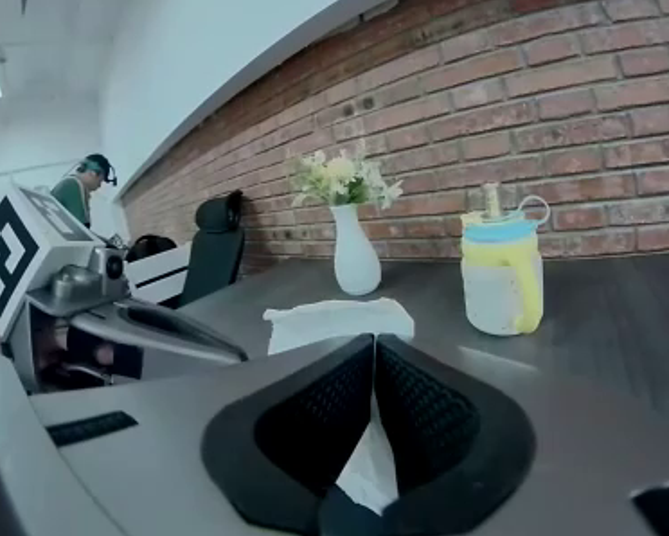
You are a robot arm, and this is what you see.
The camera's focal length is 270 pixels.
> How far away does the point at column 202, row 134 sit from the point where this was shot (cm)? Round it. Reply in plain English.
Somewhere near 122 centimeters.
> Tell me the distance from the viewpoint to the point at column 545, row 306. Give it in cm. Round it. Reply in plain English.
36 centimeters, roughly.
> Which is the more distant of the point at column 418, row 87 and the point at column 276, row 150? Reply in plain English.
The point at column 276, row 150 is more distant.
